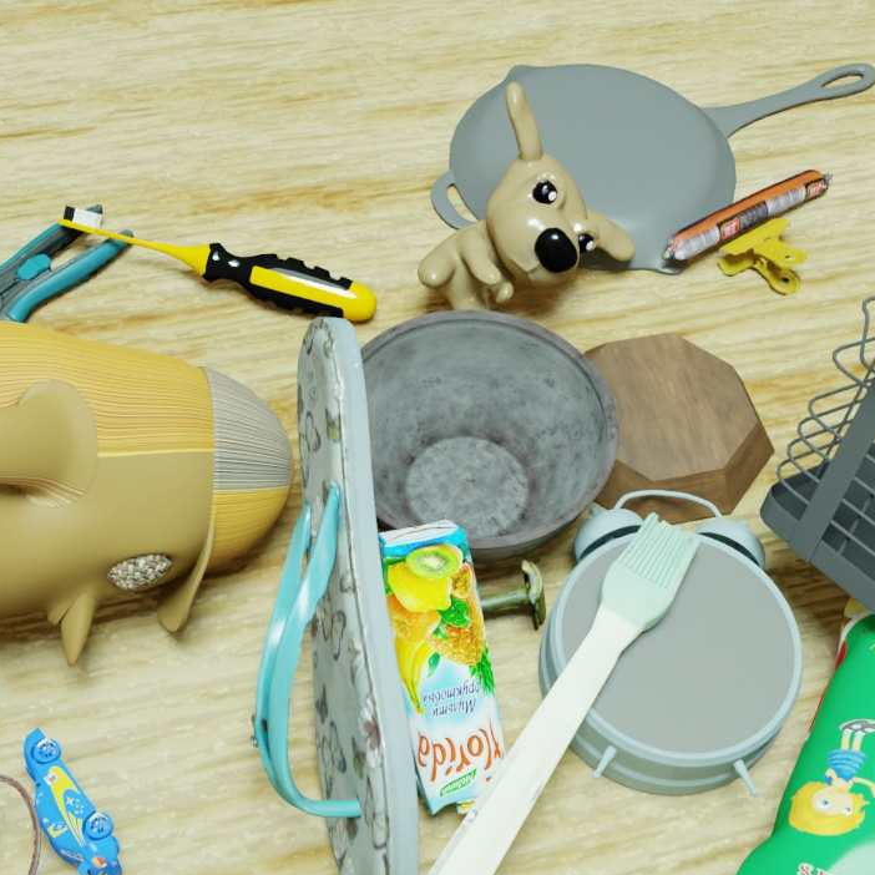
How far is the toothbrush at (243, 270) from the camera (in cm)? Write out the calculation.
Edges: (66, 208), (373, 312)
Physical size parallel to the image plane ≈ 19.3 cm
Size in the image = √((373 - 66)² + (312 - 208)²) = 324 px
Focal length ≈ 1140 px
Distance = focal length × physical size / size in the image = 1140 × 19.3 / 324 = 67.9 cm
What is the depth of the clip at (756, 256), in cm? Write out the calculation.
Edges: (719, 259), (806, 258)
Physical size parallel to the image plane ≈ 5.4 cm
Size in the image = √((806 - 719)² + (259 - 258)²) = 87 px
Distance = focal length × physical size / size in the image = 1140 × 5.4 / 87 = 70.8 cm
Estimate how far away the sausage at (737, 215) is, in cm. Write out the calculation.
Edges: (663, 255), (828, 174)
Physical size parallel to the image plane ≈ 11.8 cm
Size in the image = √((828 - 663)² + (255 - 174)²) = 184 px
Distance = focal length × physical size / size in the image = 1140 × 11.8 / 184 = 73.1 cm
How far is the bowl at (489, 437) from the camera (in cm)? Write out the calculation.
Edges: (369, 437), (617, 437)
Physical size parallel to the image plane ≈ 12.9 cm
Size in the image = 617 - 369 = 248 px
Distance = focal length × physical size / size in the image = 1140 × 12.9 / 248 = 59.3 cm
